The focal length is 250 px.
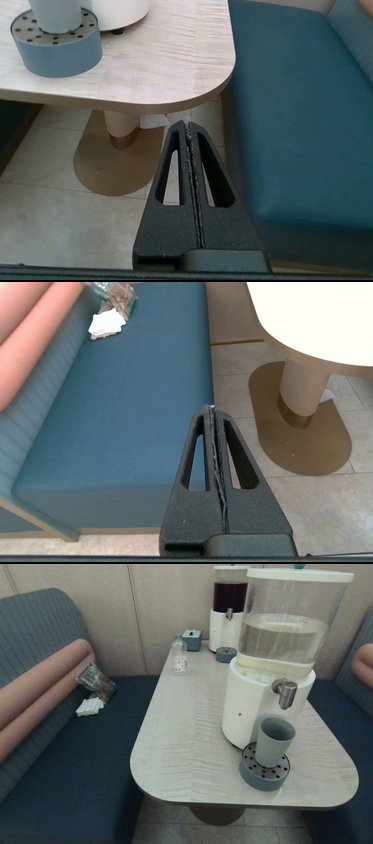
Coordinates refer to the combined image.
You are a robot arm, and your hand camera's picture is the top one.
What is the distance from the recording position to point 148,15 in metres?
0.487

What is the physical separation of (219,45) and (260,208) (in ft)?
1.266

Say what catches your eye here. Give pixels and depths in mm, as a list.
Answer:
- blue bench seat [305, 116]: 796 mm

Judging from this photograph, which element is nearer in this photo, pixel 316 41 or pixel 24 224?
pixel 24 224

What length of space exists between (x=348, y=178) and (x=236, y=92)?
0.416m

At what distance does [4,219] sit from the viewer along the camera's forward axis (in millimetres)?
870

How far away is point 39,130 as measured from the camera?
3.748ft

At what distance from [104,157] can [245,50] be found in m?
0.759

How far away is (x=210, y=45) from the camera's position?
17.25 inches

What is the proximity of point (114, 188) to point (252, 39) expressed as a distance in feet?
2.809

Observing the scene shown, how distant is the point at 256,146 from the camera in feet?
2.331

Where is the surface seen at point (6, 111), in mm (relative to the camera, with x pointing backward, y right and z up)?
(-917, -718, 113)

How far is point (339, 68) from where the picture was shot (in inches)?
39.35

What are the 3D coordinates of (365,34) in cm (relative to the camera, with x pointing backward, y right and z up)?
(-108.7, 73.4, 43.6)

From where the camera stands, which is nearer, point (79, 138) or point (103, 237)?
point (103, 237)

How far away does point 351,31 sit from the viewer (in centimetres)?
116.6

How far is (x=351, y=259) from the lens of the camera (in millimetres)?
741

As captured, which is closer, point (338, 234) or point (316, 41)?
point (338, 234)
